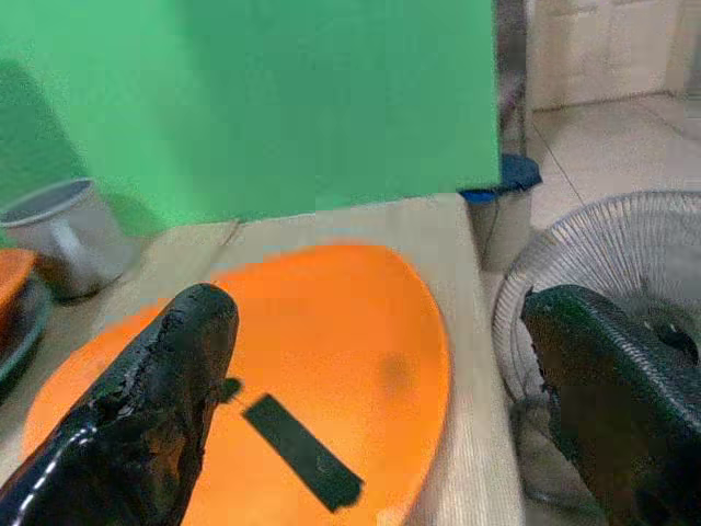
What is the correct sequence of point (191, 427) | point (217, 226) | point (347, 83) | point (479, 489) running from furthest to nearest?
point (217, 226) → point (347, 83) → point (479, 489) → point (191, 427)

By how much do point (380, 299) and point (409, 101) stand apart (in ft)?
0.562

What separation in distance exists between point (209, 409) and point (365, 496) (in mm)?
131

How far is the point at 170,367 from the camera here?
0.069 meters

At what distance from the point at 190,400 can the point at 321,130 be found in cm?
33.4

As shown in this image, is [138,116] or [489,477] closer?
[489,477]

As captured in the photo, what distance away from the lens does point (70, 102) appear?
1.313 feet

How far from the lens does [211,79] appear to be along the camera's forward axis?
369 mm

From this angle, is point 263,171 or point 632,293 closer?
point 263,171

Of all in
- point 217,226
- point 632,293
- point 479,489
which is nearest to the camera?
point 479,489

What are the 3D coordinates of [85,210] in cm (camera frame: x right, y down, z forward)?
(-21.9, -3.9, 36.6)

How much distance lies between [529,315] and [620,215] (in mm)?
639

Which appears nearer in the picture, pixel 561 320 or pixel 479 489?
pixel 561 320

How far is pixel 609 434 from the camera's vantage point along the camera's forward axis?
0.072m

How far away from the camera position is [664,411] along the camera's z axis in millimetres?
60

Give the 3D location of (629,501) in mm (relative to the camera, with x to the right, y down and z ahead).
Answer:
(43, 37, 67)

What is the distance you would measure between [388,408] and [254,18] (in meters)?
0.298

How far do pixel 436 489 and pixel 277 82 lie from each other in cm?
31.3

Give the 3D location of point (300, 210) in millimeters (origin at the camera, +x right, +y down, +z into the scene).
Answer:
(-47, -45, 425)

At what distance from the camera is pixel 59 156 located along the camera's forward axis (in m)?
0.432

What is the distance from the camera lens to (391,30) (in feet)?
1.079

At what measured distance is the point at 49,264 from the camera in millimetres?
358

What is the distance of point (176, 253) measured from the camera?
41.6 centimetres
